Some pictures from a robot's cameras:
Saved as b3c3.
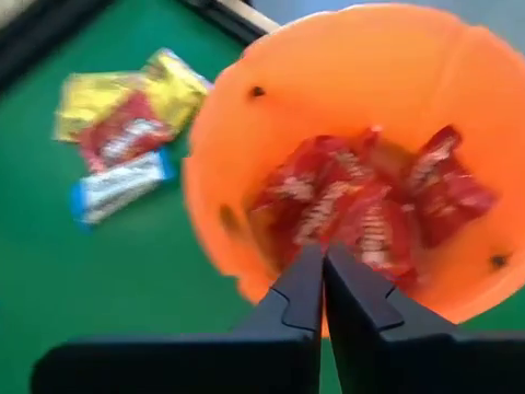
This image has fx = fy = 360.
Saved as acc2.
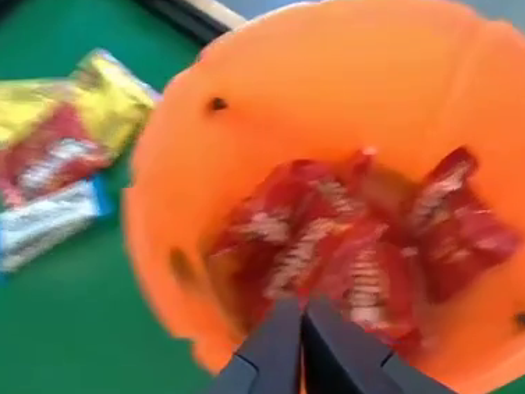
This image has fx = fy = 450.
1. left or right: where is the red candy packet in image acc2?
left
